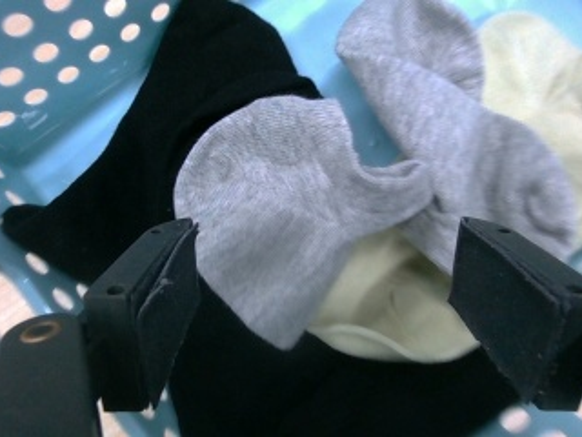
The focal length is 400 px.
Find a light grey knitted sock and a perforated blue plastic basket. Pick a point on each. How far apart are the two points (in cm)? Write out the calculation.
Light grey knitted sock: pixel (282, 199), depth ≈ 13.6 cm
Perforated blue plastic basket: pixel (22, 70), depth ≈ 13.9 cm
Offset across the image ≈ 10.3 cm
Depth offset = 13.9 - 13.6 = 0.3 cm
Total distance = √(offset across the image² + depth offset²) = √(10.3² + 0.3²) = 10.3 cm
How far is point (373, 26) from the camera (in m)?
0.150
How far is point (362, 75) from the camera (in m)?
0.147
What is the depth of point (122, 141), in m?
0.157
